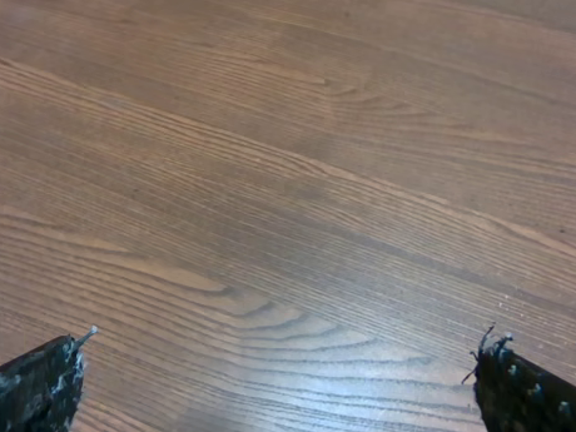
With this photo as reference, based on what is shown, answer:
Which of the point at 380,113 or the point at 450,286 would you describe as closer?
the point at 450,286

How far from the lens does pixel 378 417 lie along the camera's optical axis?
0.316 meters

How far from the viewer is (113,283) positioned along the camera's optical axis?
349mm

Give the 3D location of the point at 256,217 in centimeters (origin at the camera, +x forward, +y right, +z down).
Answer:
(39.4, -3.1, 0.1)

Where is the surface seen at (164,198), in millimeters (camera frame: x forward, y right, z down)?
(395, -120, -17)

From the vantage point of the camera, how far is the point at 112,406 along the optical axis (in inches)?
11.94

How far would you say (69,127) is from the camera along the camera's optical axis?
1.398 ft

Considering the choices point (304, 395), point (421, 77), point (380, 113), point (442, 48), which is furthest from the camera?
point (442, 48)

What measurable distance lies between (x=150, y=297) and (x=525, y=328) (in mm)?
332

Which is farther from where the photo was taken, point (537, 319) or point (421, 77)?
point (421, 77)

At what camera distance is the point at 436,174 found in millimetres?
440

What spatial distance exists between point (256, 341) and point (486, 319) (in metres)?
0.206

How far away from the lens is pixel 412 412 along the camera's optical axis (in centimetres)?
32.0

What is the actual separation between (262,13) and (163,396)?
48.2 cm

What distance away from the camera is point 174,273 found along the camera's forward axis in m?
0.359

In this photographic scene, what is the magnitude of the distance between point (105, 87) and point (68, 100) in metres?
0.043

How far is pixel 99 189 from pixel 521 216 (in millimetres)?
428

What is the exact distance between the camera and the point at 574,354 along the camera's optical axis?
13.98 inches

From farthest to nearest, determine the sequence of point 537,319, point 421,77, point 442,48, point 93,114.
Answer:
point 442,48, point 421,77, point 93,114, point 537,319

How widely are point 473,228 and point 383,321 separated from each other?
14.2cm

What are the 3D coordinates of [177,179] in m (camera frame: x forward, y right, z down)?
(0.406, -0.111, -0.036)

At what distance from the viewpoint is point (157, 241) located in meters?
0.372

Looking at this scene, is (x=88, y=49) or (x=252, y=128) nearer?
(x=252, y=128)
